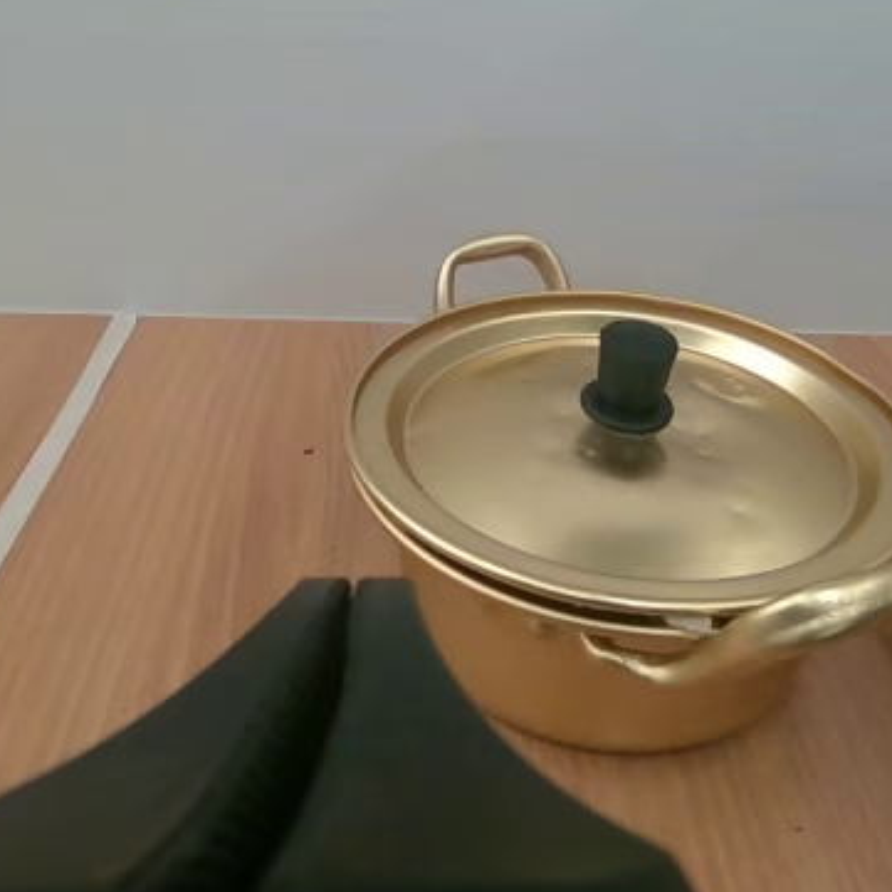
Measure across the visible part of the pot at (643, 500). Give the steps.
True size ≈ 18.8 cm
Edge pixels: (490, 238), (777, 703)
Size in the image = sqrt((777 - 490)^2 + (703 - 238)^2) = 546 px
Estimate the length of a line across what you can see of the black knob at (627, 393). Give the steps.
True size ≈ 3.3 cm
Edge pixels: (626, 433), (631, 320)
Size in the image = sqrt((631 - 626)^2 + (433 - 320)^2) = 113 px
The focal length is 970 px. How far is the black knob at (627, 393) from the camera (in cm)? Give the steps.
Depth = focal length * true size / size in the image = 970 * 3.3 / 113 = 28.3 cm
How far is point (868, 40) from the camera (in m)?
0.43
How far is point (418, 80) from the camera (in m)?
0.43
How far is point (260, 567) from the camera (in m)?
0.33
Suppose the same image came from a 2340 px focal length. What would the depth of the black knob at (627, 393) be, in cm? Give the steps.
Depth = focal length * true size / size in the image = 2340 * 3.3 / 113 = 68.3 cm
